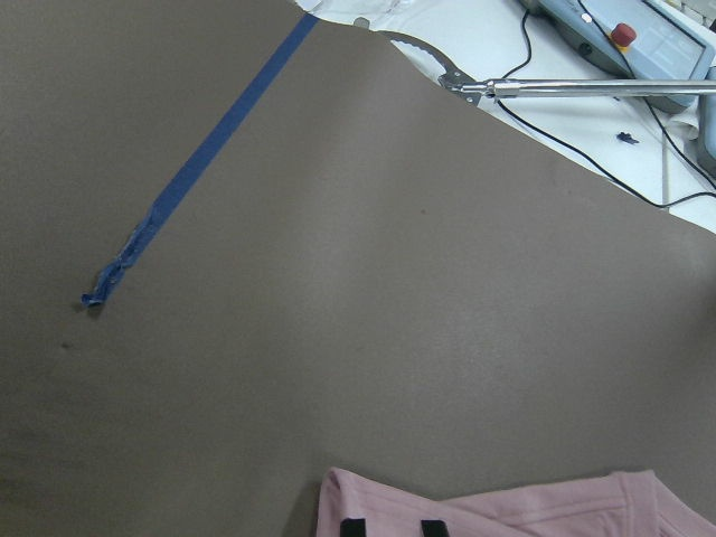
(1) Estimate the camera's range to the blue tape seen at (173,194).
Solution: 25.7 centimeters.
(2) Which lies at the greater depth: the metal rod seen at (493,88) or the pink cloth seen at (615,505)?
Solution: The metal rod.
